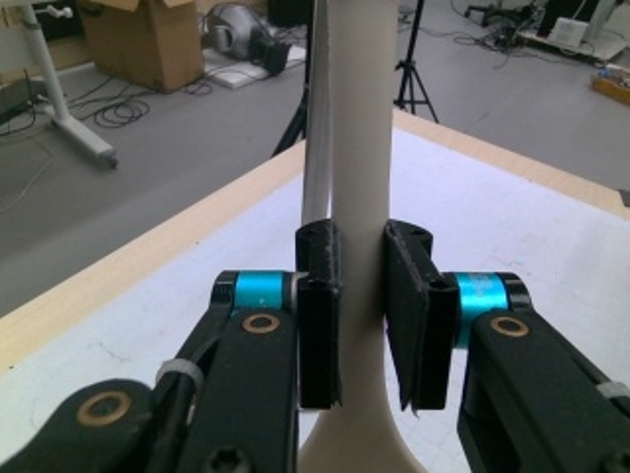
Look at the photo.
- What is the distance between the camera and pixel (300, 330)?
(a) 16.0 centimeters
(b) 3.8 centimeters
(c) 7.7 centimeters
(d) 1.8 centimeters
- (c)
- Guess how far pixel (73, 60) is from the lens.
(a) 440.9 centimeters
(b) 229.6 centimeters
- (b)
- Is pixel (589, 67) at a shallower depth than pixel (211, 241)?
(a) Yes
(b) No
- (b)
